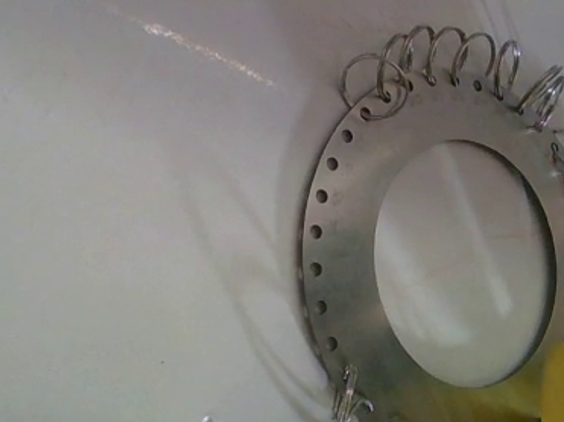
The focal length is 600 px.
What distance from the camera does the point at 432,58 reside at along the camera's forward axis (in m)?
0.219

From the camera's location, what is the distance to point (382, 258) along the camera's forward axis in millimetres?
202

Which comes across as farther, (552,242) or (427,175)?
(552,242)

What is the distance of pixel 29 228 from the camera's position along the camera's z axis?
0.487 ft

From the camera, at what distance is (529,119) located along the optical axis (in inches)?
9.59

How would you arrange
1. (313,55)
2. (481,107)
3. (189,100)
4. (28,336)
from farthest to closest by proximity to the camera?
(481,107) > (313,55) > (189,100) > (28,336)

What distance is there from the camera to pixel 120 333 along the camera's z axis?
6.23 inches

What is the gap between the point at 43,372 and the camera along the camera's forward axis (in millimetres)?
148

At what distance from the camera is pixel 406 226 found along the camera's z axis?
0.208m

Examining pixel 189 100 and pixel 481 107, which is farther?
pixel 481 107

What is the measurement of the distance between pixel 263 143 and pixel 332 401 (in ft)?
0.266

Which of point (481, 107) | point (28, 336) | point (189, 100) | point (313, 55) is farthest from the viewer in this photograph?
point (481, 107)

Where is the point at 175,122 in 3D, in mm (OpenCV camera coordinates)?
(-31, -26, 170)

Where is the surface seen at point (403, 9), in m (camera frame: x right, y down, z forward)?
(0.045, -0.074, 0.217)

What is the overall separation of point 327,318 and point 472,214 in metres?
0.073

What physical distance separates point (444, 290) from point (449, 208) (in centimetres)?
2.9

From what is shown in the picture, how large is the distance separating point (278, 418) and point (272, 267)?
0.043 m

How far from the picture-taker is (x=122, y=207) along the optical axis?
16.1 cm

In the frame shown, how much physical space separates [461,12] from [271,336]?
0.476 feet

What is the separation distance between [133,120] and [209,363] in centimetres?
7.1

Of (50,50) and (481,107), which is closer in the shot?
(50,50)

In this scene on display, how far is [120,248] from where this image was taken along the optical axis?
0.160 m

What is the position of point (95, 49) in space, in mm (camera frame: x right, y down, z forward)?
(-52, -45, 160)
